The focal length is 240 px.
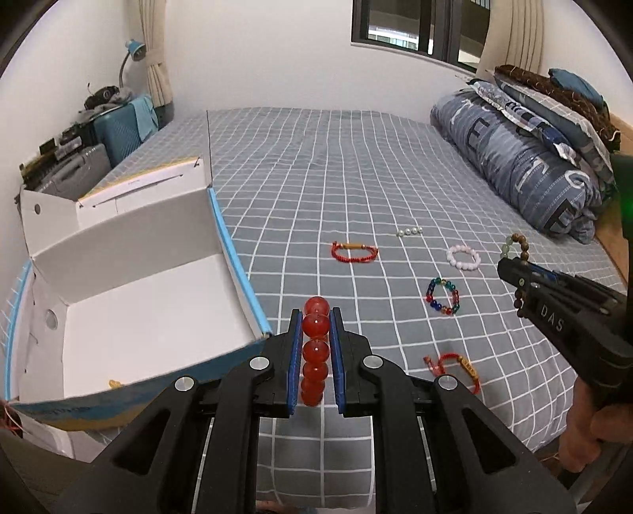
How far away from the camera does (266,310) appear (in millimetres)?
306

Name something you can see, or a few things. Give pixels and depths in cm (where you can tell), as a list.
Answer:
- multicolour bead bracelet (442, 295)
- red bead bracelet (315, 349)
- open white box (131, 316): 27.0 cm

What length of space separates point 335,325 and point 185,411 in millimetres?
73

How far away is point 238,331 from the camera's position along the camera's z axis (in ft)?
0.918

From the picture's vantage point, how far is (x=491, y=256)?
404 millimetres

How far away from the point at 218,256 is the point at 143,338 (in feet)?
0.578

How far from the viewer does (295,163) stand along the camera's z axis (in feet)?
2.239

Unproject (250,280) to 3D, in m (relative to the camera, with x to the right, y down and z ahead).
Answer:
(-0.091, 0.030, 0.338)

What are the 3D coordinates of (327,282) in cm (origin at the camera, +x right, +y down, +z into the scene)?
(1.9, 3.2, 34.1)

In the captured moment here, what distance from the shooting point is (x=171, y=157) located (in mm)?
735

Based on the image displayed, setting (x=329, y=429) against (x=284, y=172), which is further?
(x=284, y=172)

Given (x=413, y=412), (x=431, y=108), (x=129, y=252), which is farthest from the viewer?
(x=431, y=108)

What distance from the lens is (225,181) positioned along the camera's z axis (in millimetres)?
582

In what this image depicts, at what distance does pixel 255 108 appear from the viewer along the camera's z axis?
102.7 centimetres

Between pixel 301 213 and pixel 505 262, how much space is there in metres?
0.380

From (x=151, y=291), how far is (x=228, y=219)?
204mm

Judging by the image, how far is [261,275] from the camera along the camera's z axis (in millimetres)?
344
